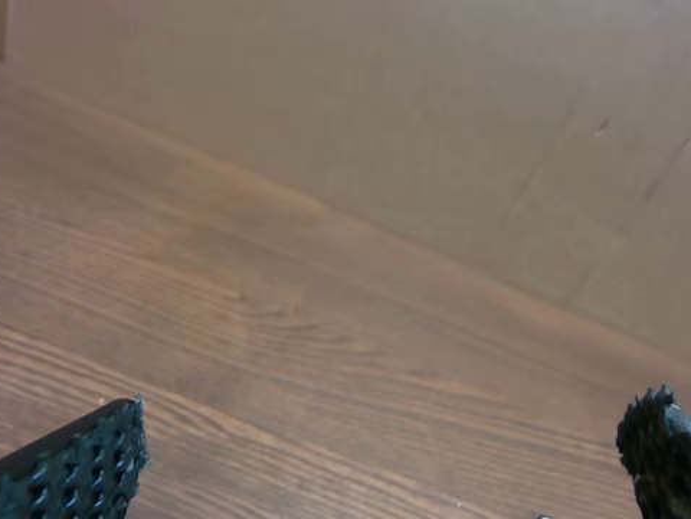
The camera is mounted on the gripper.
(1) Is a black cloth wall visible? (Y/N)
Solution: N
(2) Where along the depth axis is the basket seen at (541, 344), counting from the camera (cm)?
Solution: I can't see the basket here.
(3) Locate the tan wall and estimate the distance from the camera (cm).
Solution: (487, 117), 56.0 centimetres
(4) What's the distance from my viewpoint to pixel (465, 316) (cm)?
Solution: Measured from the camera, pixel (465, 316) is 51.8 centimetres away.
